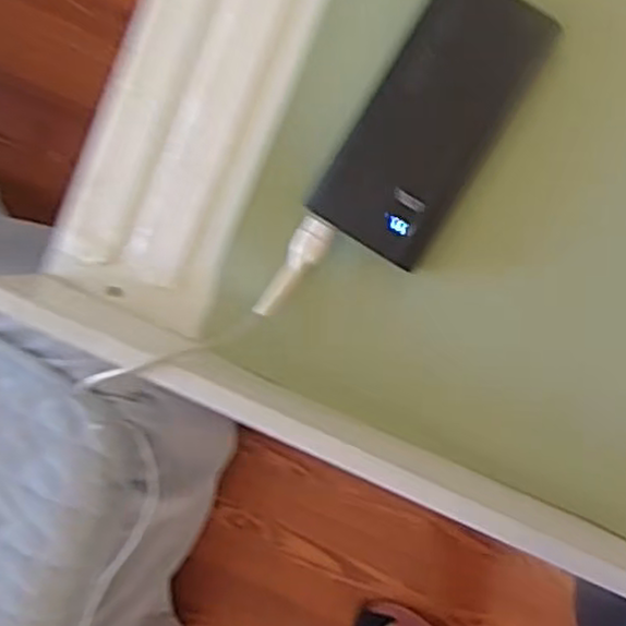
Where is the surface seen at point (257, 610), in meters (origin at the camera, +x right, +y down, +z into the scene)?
(-0.080, 0.462, 1.221)

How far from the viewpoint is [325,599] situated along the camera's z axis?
1171 millimetres

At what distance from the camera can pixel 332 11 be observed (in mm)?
410

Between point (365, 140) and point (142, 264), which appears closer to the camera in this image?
point (365, 140)

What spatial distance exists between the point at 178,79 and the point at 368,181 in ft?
0.42

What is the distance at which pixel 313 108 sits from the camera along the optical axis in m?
0.41

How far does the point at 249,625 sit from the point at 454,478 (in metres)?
0.92

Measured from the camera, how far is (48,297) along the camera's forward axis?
44.2 cm

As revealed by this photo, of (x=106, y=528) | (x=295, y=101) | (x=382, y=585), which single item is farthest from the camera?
(x=382, y=585)

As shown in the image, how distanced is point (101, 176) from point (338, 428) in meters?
0.19

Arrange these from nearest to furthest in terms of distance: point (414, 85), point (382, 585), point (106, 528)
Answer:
point (414, 85), point (106, 528), point (382, 585)

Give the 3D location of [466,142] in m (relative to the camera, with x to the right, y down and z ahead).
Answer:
(0.077, -0.085, 0.375)

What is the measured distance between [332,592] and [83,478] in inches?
21.63

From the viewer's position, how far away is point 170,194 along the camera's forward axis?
1.427ft

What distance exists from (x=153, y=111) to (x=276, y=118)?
0.07 m

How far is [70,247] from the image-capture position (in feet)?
1.48

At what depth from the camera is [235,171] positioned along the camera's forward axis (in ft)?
1.40

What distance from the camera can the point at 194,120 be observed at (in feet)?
1.41

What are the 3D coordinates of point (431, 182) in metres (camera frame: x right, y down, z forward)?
(0.060, -0.065, 0.380)

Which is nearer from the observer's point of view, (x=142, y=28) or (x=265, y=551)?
(x=142, y=28)

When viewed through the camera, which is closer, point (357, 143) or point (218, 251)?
point (357, 143)

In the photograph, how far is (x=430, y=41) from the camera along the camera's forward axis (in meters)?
0.37

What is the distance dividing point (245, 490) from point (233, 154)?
82.8cm
